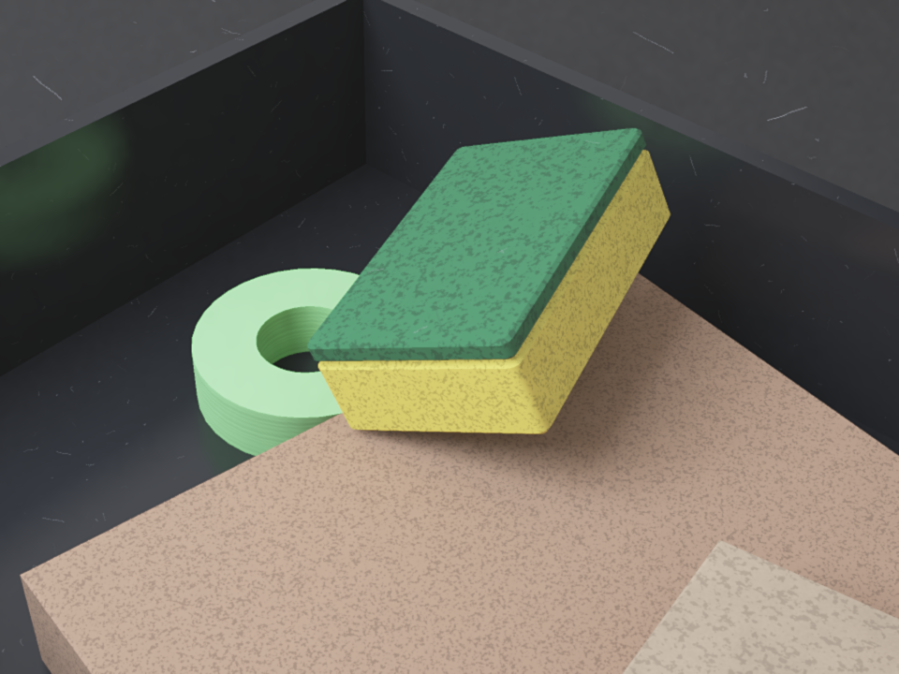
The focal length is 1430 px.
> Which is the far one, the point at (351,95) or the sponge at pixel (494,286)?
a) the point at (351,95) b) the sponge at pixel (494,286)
a) the point at (351,95)
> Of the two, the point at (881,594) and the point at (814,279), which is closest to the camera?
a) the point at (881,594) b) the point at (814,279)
a) the point at (881,594)
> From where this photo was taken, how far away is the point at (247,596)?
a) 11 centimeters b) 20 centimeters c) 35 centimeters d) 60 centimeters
c) 35 centimeters
